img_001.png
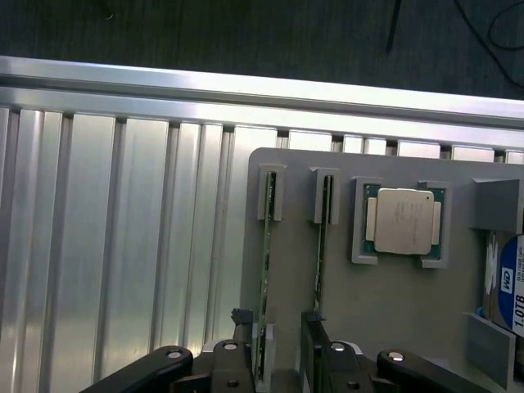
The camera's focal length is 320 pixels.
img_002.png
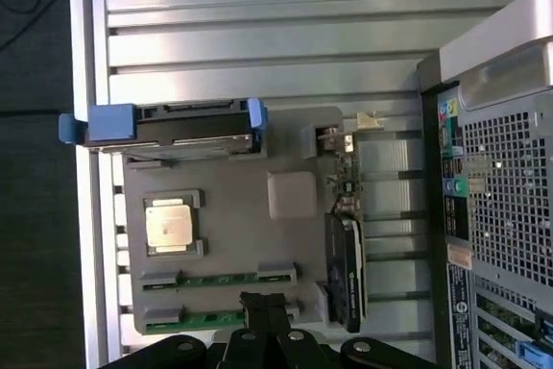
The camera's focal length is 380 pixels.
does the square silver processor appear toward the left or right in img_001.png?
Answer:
Right.
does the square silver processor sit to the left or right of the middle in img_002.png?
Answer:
Left.
